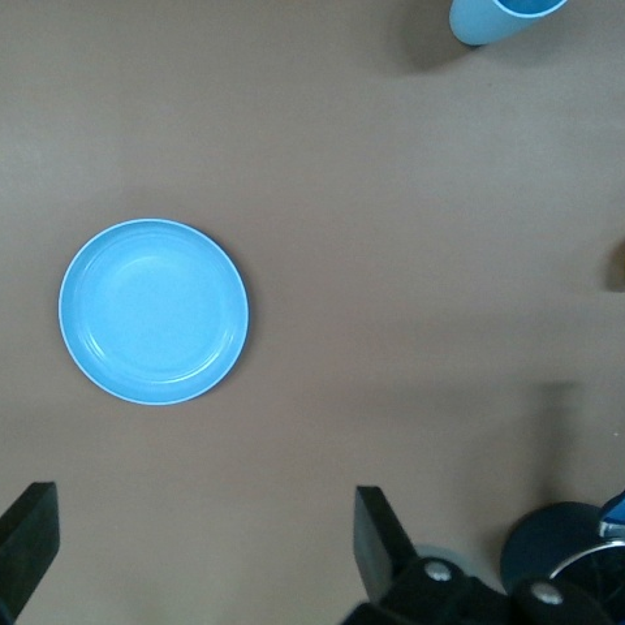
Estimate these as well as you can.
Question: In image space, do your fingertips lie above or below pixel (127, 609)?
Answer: The fingertips appear above pixel (127, 609) in the 2D image.

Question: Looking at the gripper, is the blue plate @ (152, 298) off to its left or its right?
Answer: Left, I think.

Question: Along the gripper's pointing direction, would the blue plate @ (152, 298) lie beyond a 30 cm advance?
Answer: yes

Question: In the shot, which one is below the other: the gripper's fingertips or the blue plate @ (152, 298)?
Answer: In the shot, the gripper's fingertips are below the blue plate @ (152, 298).

